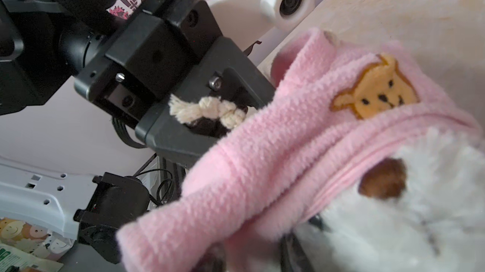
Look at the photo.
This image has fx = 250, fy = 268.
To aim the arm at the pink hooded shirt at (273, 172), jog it 1 cm to the right and 3 cm up.
